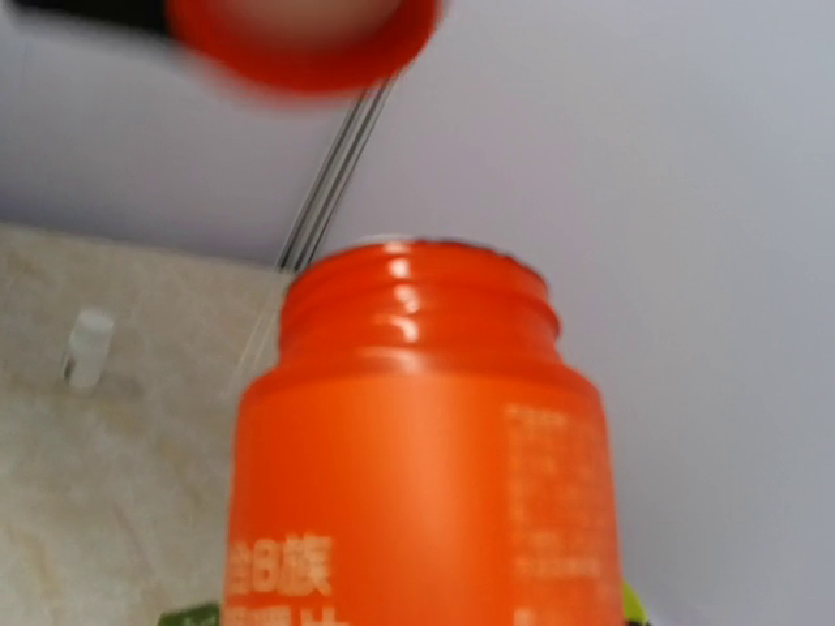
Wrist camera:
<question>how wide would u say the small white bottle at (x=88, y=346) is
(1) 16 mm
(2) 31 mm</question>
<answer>(2) 31 mm</answer>
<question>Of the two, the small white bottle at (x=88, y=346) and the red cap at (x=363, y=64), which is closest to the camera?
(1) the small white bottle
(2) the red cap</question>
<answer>(2) the red cap</answer>
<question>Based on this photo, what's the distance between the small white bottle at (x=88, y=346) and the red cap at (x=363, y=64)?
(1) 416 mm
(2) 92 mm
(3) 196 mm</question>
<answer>(1) 416 mm</answer>
